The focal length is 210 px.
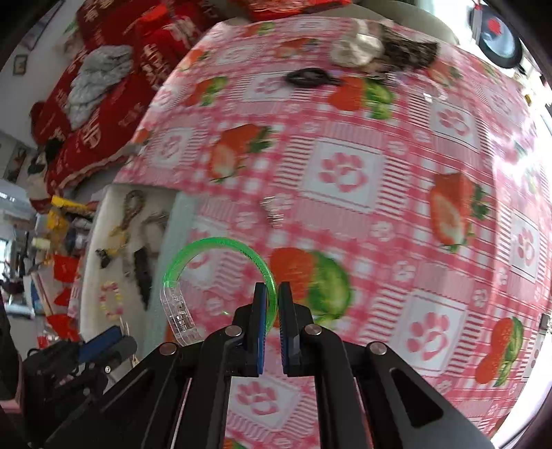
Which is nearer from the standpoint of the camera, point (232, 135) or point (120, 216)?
point (232, 135)

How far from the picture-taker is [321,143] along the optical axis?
8.09 inches

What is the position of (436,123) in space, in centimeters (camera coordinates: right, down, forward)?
(19.6, -13.3, 16.5)

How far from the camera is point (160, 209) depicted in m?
0.250

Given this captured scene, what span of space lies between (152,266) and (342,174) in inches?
9.60

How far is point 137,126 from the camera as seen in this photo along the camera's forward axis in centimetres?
92.3

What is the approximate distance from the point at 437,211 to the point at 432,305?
0.087 m

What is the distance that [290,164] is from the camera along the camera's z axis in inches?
8.31

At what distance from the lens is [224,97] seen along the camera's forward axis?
10.72 inches

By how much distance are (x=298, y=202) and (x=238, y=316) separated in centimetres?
13.6

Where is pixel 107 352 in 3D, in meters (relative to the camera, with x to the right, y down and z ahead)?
(-0.133, 0.095, 0.115)

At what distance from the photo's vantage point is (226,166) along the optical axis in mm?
237

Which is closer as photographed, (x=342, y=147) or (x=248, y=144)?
(x=342, y=147)

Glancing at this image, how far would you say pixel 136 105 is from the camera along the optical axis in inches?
31.14

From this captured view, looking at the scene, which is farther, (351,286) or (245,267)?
(245,267)

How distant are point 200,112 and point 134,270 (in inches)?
10.01

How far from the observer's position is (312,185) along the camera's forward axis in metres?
0.199
